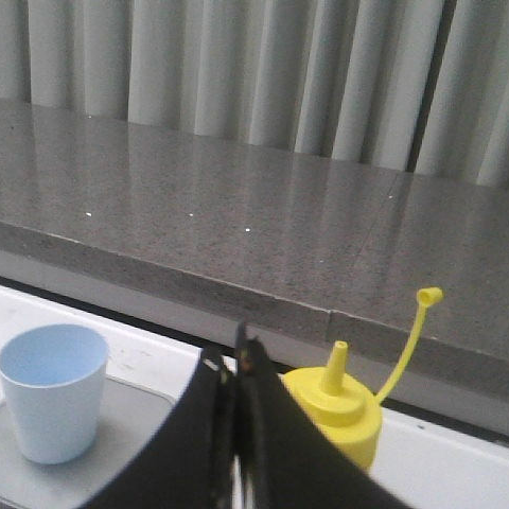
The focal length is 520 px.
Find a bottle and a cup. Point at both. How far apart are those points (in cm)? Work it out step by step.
Bottle: pixel (338, 407), depth: about 27.5 cm
Cup: pixel (53, 391), depth: about 34.0 cm
Gap across the image: about 17.1 cm
Depth gap = 34.0 - 27.5 = 6.5 cm
Straight-line distance = sqrt(gap across the image^2 + depth gap^2) = sqrt(17.1^2 + 6.5^2) = 18.3 cm
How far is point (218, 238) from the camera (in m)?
0.658
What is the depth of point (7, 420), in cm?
42.1
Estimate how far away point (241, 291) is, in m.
0.548
